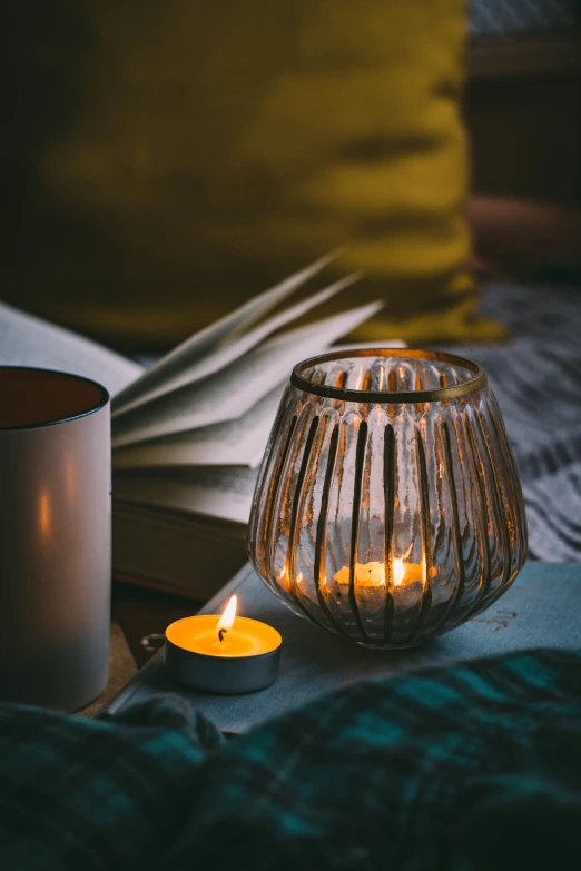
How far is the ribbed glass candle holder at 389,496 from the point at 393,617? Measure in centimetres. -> 4.4
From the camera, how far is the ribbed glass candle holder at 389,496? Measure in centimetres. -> 53.0
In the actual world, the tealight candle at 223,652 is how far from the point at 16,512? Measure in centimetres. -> 8.8
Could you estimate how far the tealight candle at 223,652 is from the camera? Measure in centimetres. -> 54.0
